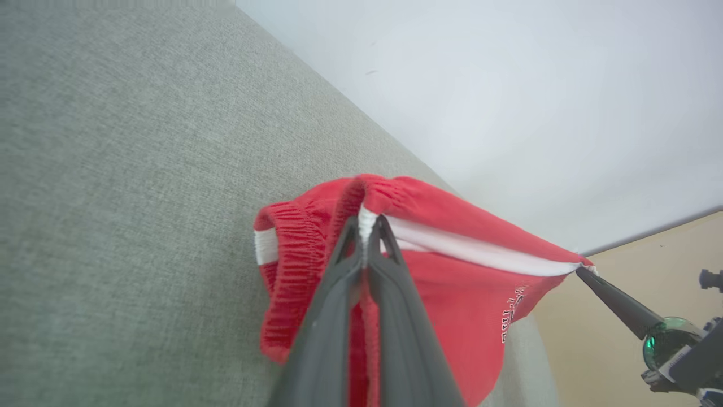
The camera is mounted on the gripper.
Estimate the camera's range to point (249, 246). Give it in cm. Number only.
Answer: 14.6
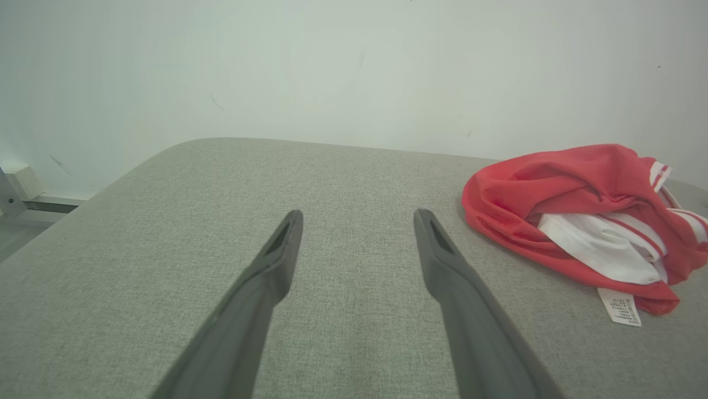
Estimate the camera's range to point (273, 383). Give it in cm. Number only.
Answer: 16.0
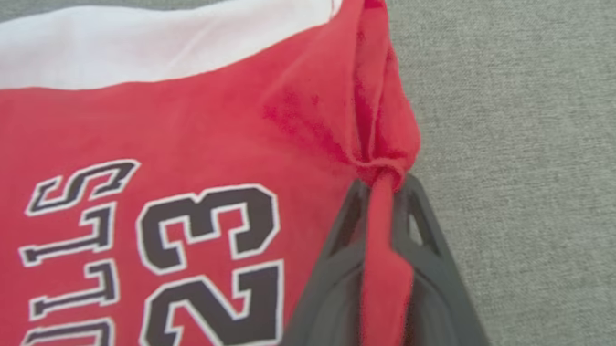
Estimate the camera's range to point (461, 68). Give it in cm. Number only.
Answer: 15.6
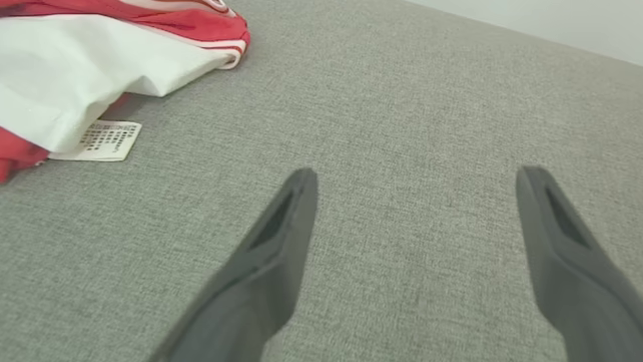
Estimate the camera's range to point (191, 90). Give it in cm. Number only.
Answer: 28.0
